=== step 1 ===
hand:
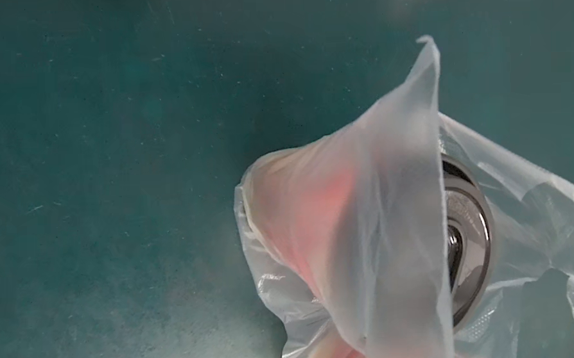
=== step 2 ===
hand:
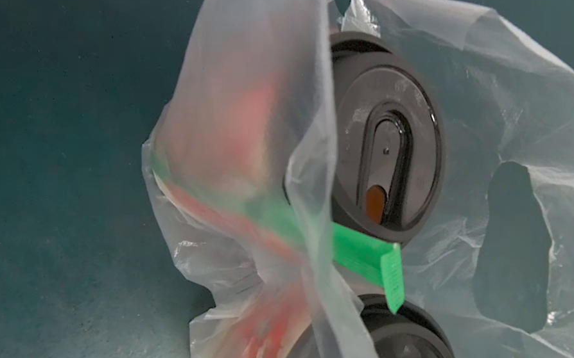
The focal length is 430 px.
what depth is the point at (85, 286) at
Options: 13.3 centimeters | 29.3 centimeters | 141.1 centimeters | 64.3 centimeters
29.3 centimeters

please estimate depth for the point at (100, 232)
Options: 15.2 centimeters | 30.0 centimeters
30.0 centimeters

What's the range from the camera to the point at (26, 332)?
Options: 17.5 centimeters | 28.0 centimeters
28.0 centimeters

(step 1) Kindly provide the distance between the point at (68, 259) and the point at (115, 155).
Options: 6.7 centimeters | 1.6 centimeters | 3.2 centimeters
6.7 centimeters

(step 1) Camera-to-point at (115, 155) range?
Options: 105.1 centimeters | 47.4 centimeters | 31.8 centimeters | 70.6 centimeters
31.8 centimeters

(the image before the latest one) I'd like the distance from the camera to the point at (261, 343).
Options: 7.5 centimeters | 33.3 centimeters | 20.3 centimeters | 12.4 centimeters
33.3 centimeters

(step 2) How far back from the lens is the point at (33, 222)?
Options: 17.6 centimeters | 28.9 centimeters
28.9 centimeters

